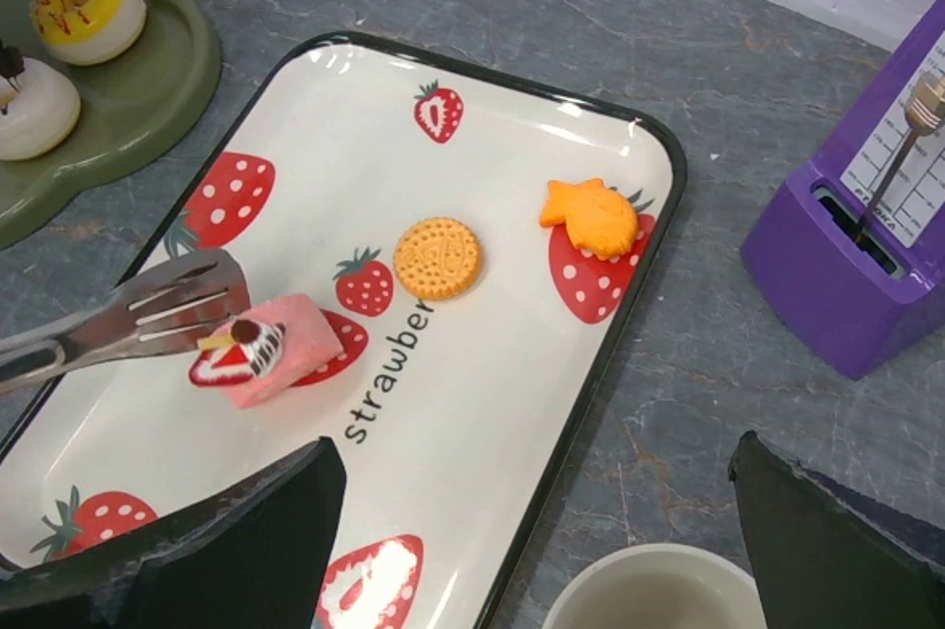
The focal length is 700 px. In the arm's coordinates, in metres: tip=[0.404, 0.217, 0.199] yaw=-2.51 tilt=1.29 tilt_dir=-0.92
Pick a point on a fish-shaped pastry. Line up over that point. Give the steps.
Fish-shaped pastry: pixel (588, 205)
Where the gripper would land: (566, 571)
Error right in the picture ≈ 0.015 m
Error up in the picture ≈ 0.185 m
Picture right, in the arm's axes = (cos(yaw), sin(yaw)) = (cos(-2.51), sin(-2.51)) = (-0.807, -0.590)
Picture up, in the arm's axes = (-sin(yaw), cos(yaw)) = (0.590, -0.807)
Move = error right · picture right + error up · picture up = 0.015 · (-0.807, -0.590) + 0.185 · (0.590, -0.807) = (0.097, -0.158) m
Target = tip + move = (0.404, 0.217) + (0.097, -0.158) = (0.501, 0.059) m
Length of the move = √(0.097² + (-0.158)²) = 0.185 m
Lined up to begin with (within 0.02 m)? 0.185 ≥ 0.02, so no
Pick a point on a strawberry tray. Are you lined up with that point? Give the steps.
Strawberry tray: pixel (388, 135)
Where the gripper would land: (566, 571)
Error right in the picture ≈ -0.104 m
Error up in the picture ≈ 0.254 m
Picture right, in the arm's axes = (cos(yaw), sin(yaw)) = (cos(-2.51), sin(-2.51)) = (-0.807, -0.590)
Picture up, in the arm's axes = (-sin(yaw), cos(yaw)) = (0.590, -0.807)
Move = error right · picture right + error up · picture up = -0.104 · (-0.807, -0.590) + 0.254 · (0.590, -0.807) = (0.234, -0.144) m
Target = tip + move = (0.404, 0.217) + (0.234, -0.144) = (0.638, 0.073) m
Length of the move = √(0.234² + (-0.144)²) = 0.275 m
Lined up (within 0.02 m)? 0.275 ≥ 0.02, so no
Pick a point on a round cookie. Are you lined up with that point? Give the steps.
Round cookie: pixel (435, 259)
Where the gripper would land: (566, 571)
Error right in the picture ≈ -0.068 m
Error up in the picture ≈ 0.160 m
Picture right, in the arm's axes = (cos(yaw), sin(yaw)) = (cos(-2.51), sin(-2.51)) = (-0.807, -0.590)
Picture up, in the arm's axes = (-sin(yaw), cos(yaw)) = (0.590, -0.807)
Move = error right · picture right + error up · picture up = -0.068 · (-0.807, -0.590) + 0.160 · (0.590, -0.807) = (0.149, -0.089) m
Target = tip + move = (0.404, 0.217) + (0.149, -0.089) = (0.553, 0.128) m
Length of the move = √(0.149² + (-0.089)²) = 0.174 m
Lined up (within 0.02 m)? 0.174 ≥ 0.02, so no
